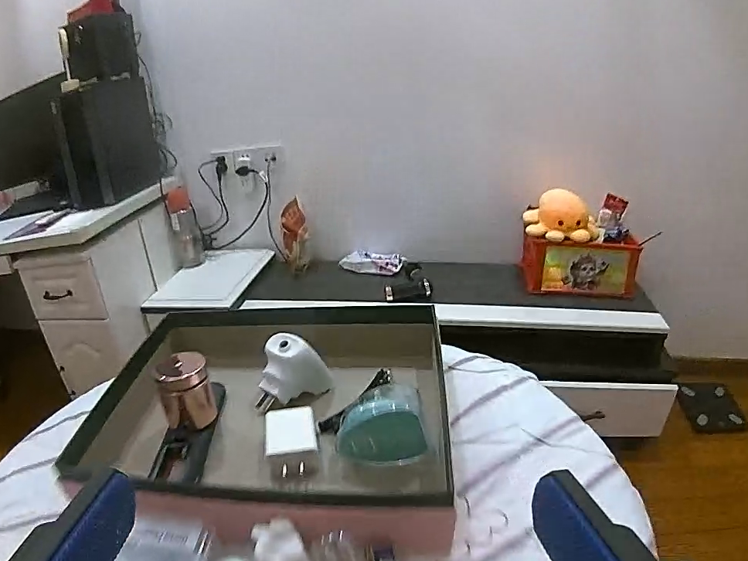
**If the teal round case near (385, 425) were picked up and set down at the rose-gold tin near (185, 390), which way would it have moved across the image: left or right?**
left

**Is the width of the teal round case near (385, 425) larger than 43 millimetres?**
yes

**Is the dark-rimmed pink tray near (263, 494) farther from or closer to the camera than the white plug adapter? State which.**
closer

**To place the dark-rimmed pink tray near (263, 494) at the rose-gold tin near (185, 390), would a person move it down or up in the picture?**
up

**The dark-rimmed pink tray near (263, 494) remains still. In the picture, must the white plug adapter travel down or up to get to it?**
down

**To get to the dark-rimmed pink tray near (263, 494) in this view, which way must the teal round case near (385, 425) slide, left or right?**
left

